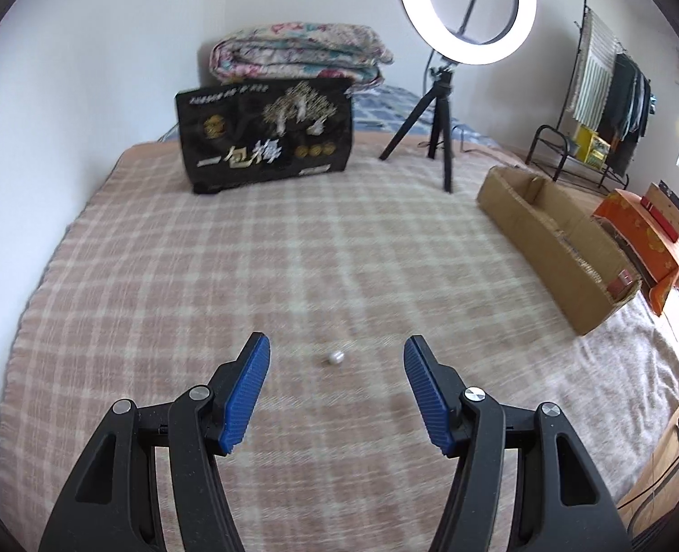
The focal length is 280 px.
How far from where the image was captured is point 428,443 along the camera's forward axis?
15.7 cm

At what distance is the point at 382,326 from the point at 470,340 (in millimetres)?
79

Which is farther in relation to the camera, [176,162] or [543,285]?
[176,162]

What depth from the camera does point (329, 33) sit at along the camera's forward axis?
75.7cm

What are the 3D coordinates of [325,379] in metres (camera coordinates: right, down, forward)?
(-0.009, 0.073, 0.185)

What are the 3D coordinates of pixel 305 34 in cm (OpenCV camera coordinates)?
(-12.5, -89.8, 74.2)

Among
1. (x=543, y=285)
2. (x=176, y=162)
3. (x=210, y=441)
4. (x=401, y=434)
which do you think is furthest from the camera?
(x=176, y=162)

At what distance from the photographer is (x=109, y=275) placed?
216 mm

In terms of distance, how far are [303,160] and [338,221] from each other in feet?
0.393

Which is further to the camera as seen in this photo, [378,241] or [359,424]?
[378,241]

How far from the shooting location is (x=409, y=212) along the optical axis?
33.6 cm

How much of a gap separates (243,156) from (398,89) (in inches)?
54.18

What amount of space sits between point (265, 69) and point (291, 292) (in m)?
1.029

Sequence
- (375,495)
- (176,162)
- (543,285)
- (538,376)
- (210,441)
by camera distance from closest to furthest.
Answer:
(210,441) < (375,495) < (538,376) < (543,285) < (176,162)

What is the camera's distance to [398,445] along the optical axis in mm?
156

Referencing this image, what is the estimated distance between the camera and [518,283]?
267mm

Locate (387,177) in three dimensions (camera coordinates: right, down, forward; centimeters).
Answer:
(7.3, -14.9, 40.0)

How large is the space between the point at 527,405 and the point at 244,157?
407 mm

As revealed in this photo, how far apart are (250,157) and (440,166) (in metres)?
0.342

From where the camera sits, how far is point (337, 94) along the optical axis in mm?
313

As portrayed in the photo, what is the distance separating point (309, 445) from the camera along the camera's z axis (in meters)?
0.153

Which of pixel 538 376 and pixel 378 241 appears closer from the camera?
pixel 538 376

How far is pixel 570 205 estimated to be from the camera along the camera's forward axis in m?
0.332
